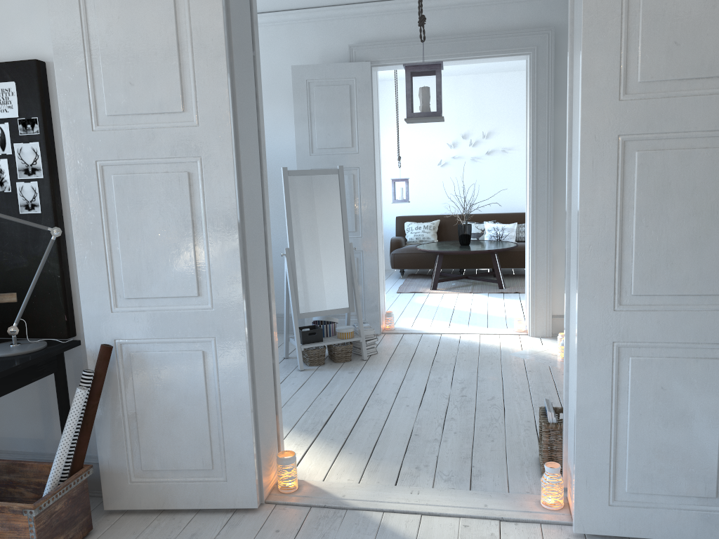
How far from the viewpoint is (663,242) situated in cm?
212

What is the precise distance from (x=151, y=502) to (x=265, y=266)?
1113 millimetres

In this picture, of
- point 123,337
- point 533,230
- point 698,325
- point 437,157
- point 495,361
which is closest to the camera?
point 698,325

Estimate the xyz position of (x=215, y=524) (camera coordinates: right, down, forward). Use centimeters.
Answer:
(-59, 100, 256)

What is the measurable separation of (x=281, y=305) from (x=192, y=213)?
3372 millimetres

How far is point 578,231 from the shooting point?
2.17 meters

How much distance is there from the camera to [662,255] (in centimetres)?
213

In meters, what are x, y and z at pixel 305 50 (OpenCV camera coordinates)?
(-0.47, -1.98, 5.36)

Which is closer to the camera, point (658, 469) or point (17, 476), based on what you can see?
point (658, 469)

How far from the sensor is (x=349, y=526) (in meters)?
2.51

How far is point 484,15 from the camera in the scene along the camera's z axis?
5.02m

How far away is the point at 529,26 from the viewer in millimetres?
4966

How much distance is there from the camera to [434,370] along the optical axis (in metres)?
4.48

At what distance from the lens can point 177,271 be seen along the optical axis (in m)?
2.48

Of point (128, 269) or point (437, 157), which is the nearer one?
point (128, 269)

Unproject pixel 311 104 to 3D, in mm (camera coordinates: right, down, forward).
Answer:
(-406, -1487, 5259)

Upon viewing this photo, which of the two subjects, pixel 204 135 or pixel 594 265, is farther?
pixel 204 135

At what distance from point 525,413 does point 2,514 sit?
104 inches

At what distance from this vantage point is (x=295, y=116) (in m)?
5.27

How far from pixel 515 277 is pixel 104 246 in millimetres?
6687

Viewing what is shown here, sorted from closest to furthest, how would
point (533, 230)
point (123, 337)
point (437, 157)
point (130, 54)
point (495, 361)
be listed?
point (130, 54), point (123, 337), point (495, 361), point (533, 230), point (437, 157)

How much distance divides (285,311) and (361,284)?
93 centimetres

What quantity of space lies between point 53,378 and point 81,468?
0.54 m
